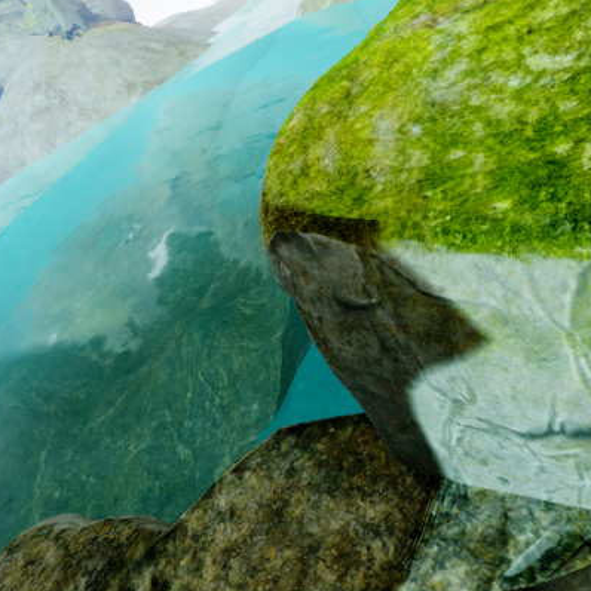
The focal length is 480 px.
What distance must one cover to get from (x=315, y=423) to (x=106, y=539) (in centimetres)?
205

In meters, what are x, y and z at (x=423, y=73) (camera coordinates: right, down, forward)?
(0.50, -0.88, 1.87)

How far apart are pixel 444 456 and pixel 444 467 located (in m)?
0.07

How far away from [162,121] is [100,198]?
8.62m

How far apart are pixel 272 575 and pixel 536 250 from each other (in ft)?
6.01

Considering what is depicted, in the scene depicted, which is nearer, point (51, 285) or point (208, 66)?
point (51, 285)

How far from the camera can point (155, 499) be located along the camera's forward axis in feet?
45.5

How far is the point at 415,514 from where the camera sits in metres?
2.10

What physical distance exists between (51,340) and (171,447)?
12.1m

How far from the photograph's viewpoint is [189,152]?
3243 cm

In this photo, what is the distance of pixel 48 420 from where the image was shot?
20.1m

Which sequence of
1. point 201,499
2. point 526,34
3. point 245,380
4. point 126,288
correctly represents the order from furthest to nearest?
point 126,288 → point 245,380 → point 201,499 → point 526,34

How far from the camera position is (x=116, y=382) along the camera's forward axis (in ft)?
67.4

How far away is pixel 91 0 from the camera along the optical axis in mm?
47143

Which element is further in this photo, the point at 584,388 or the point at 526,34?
the point at 526,34

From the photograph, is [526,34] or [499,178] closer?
[499,178]

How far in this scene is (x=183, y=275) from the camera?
2411 cm

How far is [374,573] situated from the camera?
2.00 m

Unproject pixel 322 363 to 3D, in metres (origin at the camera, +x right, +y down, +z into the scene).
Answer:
(0.38, 0.98, 7.07)

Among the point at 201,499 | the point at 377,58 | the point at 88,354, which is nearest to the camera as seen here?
the point at 377,58

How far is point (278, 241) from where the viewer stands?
6.25ft

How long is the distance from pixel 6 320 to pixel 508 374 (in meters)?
27.6

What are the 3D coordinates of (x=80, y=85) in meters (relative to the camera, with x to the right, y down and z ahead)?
(-17.41, -17.04, 36.73)
